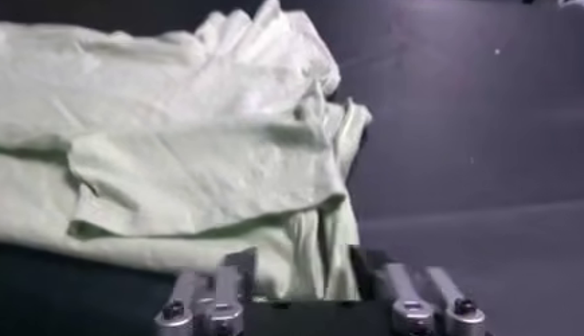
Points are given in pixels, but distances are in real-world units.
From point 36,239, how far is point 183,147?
11.2cm

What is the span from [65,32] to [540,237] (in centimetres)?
50.2

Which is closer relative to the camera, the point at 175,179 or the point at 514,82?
the point at 175,179

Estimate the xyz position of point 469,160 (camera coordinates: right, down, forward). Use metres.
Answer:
(0.139, -0.006, 0.349)

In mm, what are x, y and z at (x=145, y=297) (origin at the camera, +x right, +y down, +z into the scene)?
(-88, 77, 264)

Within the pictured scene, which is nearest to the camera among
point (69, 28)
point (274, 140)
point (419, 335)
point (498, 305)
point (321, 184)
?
point (419, 335)

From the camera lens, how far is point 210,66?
0.43 m

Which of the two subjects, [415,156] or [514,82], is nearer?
[415,156]

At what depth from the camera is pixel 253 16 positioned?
22.68 inches

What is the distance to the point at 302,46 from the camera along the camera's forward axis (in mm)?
476

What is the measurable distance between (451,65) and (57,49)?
0.43 m

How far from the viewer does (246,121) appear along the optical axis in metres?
0.34

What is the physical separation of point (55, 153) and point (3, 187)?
0.04 metres

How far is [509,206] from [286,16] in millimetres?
348

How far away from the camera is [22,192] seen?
0.972ft

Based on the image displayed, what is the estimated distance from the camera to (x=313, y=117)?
13.48 inches

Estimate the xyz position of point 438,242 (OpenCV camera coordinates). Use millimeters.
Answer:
(93, 47, 284)

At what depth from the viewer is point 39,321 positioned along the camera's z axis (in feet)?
0.77

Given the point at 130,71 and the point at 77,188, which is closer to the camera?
the point at 77,188

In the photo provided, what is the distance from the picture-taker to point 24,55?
0.45m

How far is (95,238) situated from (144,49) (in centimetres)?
25.2

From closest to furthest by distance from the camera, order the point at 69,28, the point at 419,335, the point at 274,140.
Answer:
the point at 419,335 < the point at 274,140 < the point at 69,28

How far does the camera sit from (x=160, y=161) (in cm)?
31.4
